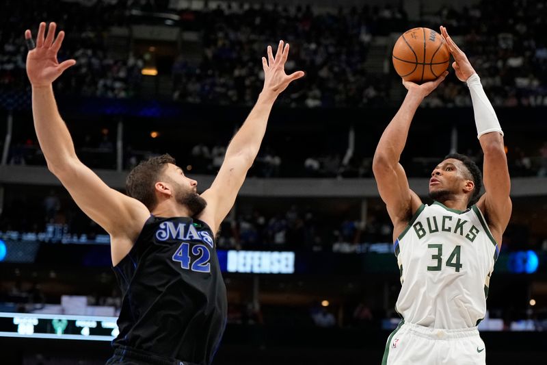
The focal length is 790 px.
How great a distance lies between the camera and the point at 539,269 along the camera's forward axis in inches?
1006

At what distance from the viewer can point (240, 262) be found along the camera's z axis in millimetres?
26984

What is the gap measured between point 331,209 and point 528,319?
493 inches

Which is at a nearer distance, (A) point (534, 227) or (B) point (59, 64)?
(B) point (59, 64)

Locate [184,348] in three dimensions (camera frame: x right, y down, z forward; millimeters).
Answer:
(-461, 859, 4082)

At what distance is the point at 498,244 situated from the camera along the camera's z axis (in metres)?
5.88

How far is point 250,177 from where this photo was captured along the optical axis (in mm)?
31125

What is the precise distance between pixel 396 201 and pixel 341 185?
1001 inches

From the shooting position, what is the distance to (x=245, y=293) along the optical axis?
34.1 m

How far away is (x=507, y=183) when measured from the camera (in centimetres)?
575

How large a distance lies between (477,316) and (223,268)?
72.0 ft

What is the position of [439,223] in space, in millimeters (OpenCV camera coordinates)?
(1205, 298, 5738)

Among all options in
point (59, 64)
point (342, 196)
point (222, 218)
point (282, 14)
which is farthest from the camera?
point (282, 14)

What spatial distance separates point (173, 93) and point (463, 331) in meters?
27.5

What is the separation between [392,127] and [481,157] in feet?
78.8

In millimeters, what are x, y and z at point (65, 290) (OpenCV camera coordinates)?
(-9188, 4737, 34844)

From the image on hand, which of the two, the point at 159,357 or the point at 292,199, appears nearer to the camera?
the point at 159,357

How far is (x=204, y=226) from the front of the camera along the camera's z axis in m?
4.55

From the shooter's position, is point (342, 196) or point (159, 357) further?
point (342, 196)

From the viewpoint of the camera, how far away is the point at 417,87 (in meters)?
6.02

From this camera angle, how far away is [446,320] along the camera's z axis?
5.47 m

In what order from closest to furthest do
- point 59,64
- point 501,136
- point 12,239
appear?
point 59,64
point 501,136
point 12,239

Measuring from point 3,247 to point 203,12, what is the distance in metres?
15.9
